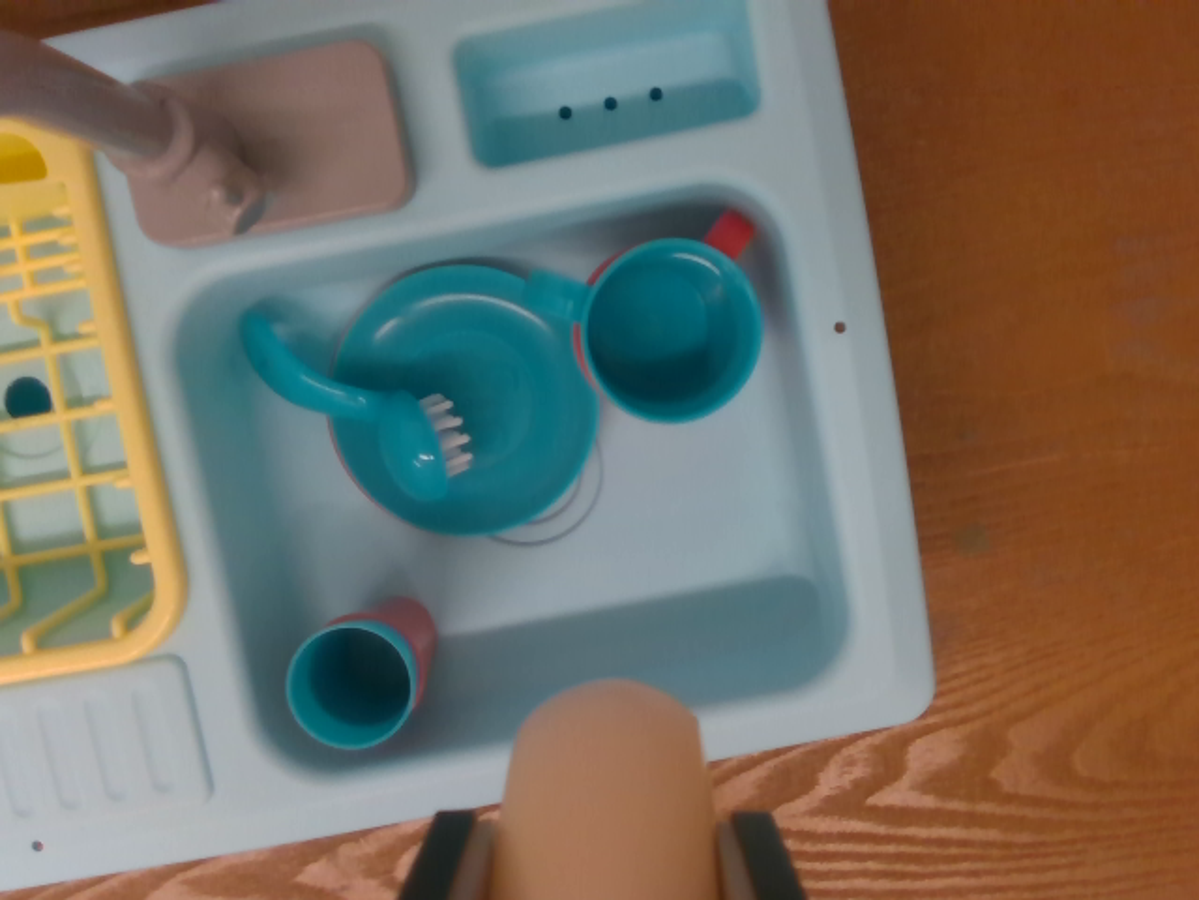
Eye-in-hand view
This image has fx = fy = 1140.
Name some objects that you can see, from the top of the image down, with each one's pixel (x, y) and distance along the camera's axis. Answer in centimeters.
teal cup: [671, 330], 40.2 cm
teal plate: [523, 400], 42.1 cm
light blue toy sink: [755, 563], 43.3 cm
yellow dish rack: [92, 565], 43.0 cm
teal cup: [351, 685], 41.0 cm

